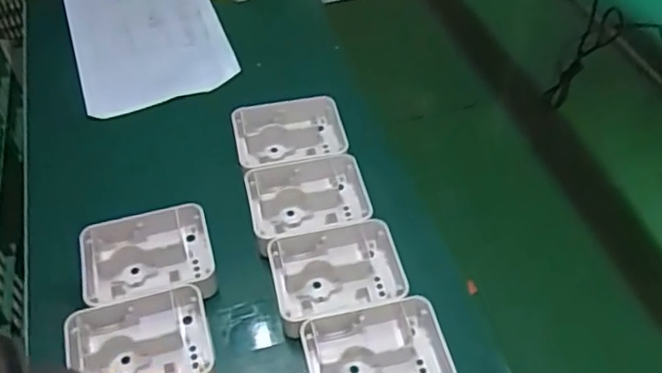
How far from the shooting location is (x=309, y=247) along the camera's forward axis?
64.9cm

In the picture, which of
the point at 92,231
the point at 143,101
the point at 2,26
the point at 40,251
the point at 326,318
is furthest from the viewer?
the point at 2,26

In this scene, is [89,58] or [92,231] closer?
[92,231]

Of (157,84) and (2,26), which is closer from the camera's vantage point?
(157,84)

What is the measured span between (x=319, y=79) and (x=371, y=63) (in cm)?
8.5

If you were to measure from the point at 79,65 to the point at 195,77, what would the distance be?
190 millimetres

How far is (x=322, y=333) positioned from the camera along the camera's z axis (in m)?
0.60

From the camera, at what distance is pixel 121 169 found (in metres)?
0.95

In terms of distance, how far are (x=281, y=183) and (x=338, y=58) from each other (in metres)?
0.29

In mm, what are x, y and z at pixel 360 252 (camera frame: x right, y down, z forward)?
(31, 70, 658)

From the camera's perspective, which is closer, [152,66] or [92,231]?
[92,231]

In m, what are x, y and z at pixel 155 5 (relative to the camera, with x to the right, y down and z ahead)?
(-0.265, -0.275, 0.941)

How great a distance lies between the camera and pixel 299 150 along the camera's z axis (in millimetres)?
740

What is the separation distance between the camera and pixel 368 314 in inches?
23.71

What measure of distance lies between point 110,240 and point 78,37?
0.39m

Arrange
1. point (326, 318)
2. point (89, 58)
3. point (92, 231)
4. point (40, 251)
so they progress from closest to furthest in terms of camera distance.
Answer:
point (326, 318) → point (92, 231) → point (89, 58) → point (40, 251)

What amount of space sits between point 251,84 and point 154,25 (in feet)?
0.72

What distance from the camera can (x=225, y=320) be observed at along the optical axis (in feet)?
2.05

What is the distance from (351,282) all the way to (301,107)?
0.759 feet

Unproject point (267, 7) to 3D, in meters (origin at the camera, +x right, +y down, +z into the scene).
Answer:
(-0.096, -0.270, 0.941)

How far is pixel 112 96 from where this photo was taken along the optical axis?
2.685 feet

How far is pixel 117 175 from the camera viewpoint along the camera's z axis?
0.95m

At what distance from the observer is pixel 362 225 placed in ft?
2.13
